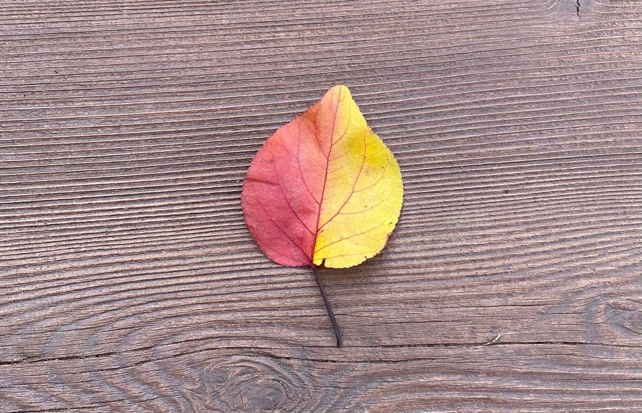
- distance the leaf stem at column 328, row 307 and the spot at pixel column 453, row 272
In inches, please.
= 1.8
- Looking at this photo, what's the depth of the leaf stem? In inches, please.
= 7.4
- Distance of the autumn leaf from the lens? In inches, please.
= 7.3
- Is the spot at pixel column 416, row 190 less than 10 inches from the camera?
= Yes.
- At what distance from the camera does the spot at pixel column 64, row 61 appear? In inches, please.
= 7.9
- What's the z-distance of the spot at pixel column 453, row 272 from the camera? In inches, please.
= 7.7
